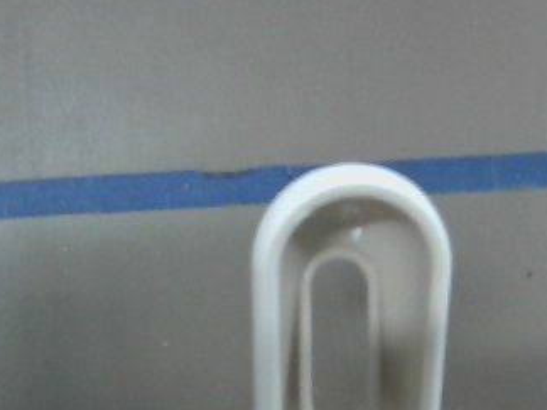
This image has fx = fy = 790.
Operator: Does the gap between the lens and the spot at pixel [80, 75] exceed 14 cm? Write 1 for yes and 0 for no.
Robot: 1
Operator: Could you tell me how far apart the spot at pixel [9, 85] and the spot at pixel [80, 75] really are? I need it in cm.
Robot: Straight line: 1.9 cm.
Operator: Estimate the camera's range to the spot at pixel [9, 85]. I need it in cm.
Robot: Depth: 21.5 cm.
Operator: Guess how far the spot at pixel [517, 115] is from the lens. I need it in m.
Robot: Close to 0.221 m.
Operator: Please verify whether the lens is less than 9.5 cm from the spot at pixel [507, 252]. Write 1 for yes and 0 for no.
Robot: 0
